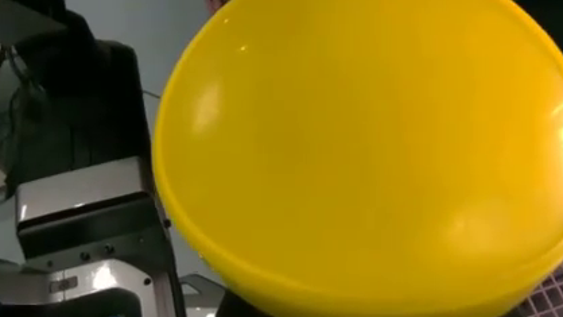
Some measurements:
Taking depth into account, point (x=97, y=103) and point (x=94, y=312) are 24.5 centimeters apart.
Of point (x=97, y=103) and point (x=104, y=302), the one sitting further away is point (x=97, y=103).
The distance between the lens and point (x=121, y=174) is 46.9 centimeters.
The distance from the camera to point (x=74, y=227) comes out to 44.0 centimeters.
Point (x=134, y=162) has a depth from the camera of 47.9 centimeters.
The distance from the camera to point (x=94, y=312) is 40.7 centimeters.
